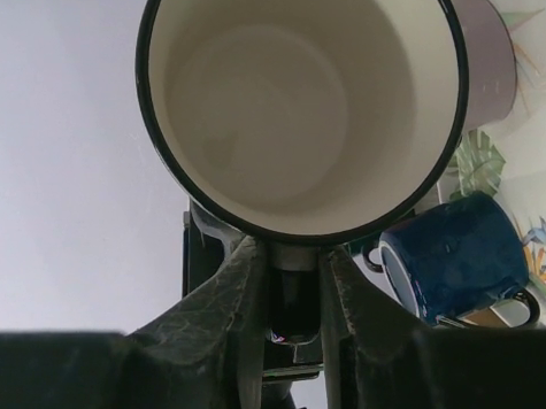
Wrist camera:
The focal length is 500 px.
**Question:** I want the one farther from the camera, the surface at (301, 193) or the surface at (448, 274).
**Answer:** The surface at (448, 274) lies farther out.

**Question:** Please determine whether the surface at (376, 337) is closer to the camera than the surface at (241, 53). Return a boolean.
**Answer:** True

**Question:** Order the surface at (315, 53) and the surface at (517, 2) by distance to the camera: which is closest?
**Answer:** I'd say the surface at (315, 53).

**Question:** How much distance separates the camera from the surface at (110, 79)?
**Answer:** It's about 77.5 cm away.

